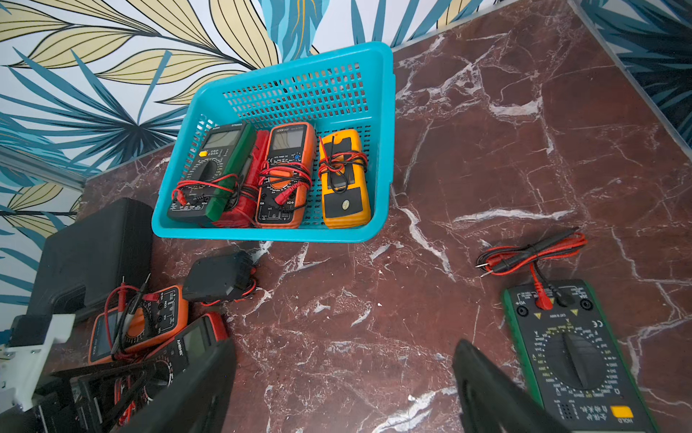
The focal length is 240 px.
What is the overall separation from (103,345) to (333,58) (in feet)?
1.846

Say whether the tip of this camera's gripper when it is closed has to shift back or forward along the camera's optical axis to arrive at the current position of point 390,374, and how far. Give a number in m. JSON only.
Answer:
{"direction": "forward", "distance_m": 0.202}

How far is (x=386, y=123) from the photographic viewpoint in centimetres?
28.7

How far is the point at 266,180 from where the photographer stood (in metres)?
0.392

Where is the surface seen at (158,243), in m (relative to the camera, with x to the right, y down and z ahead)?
(-0.373, 0.057, 0.499)

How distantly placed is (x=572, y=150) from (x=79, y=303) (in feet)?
2.810

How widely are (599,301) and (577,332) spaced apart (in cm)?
5.4

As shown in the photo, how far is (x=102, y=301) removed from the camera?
1.360 ft

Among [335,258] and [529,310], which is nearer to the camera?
[529,310]

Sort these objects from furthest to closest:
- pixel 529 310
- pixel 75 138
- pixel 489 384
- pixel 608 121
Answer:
pixel 75 138
pixel 608 121
pixel 529 310
pixel 489 384

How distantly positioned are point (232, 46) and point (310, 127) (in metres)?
0.219

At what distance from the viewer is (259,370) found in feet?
1.147

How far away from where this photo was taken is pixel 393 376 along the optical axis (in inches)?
11.65

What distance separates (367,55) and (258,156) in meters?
0.224

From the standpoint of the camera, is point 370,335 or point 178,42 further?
point 178,42

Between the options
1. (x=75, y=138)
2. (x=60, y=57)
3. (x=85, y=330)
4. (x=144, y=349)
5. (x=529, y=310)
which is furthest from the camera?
(x=75, y=138)

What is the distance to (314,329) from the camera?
344mm

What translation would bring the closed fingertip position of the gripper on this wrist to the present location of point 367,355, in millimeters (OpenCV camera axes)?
(34, 120, 217)

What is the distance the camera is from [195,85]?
1.650ft

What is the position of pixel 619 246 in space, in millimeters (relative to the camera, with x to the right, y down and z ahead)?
(308, 34, 267)

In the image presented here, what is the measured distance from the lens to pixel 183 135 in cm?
40.9

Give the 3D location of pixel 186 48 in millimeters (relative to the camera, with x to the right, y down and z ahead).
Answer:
(-281, -280, 442)

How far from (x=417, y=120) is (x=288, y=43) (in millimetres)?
281

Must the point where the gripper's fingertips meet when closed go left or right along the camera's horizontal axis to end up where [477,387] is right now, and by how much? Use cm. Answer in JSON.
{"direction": "right", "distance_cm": 4.4}

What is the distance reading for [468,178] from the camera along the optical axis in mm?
342

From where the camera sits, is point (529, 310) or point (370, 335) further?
point (370, 335)

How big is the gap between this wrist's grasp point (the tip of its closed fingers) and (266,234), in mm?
216
